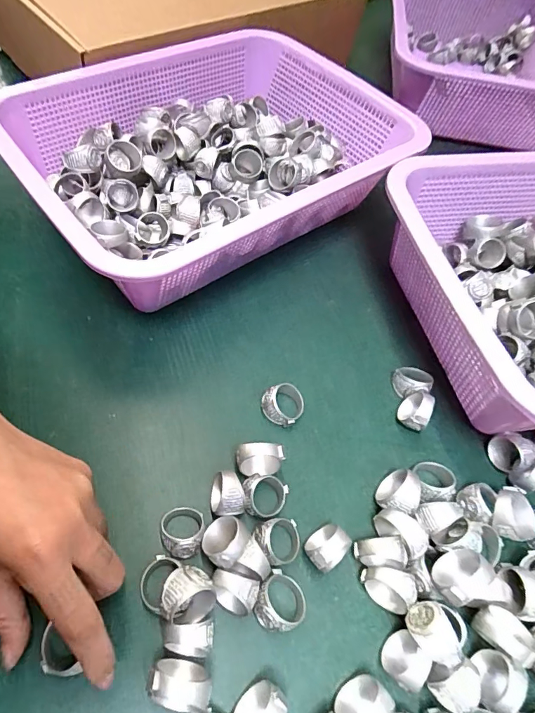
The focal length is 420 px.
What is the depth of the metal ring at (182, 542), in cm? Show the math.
Endpoints: (182, 506), (182, 560)
Actual span ≈ 3.0 cm
Apparent span = 560 − 506 = 54 px
Distance from the camera = focal length × actual span / apparent span = 420 × 3.0 / 54 = 23.3 cm
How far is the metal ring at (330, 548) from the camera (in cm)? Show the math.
Endpoints: (311, 562), (345, 532)
Actual span ≈ 2.5 cm
Apparent span = √((345 − 311)² + (562 − 532)²) = 45 px
Distance from the camera = focal length × actual span / apparent span = 420 × 2.5 / 45 = 23.3 cm
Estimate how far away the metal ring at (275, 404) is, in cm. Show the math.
Endpoints: (283, 382), (283, 427)
Actual span ≈ 3.0 cm
Apparent span = 427 − 382 = 45 px
Distance from the camera = focal length × actual span / apparent span = 420 × 3.0 / 45 = 28.0 cm
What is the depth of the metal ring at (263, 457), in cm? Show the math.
Endpoints: (235, 458), (285, 458)
Actual span ≈ 3.0 cm
Apparent span = 285 − 235 = 50 px
Distance from the camera = focal length × actual span / apparent span = 420 × 3.0 / 50 = 25.2 cm
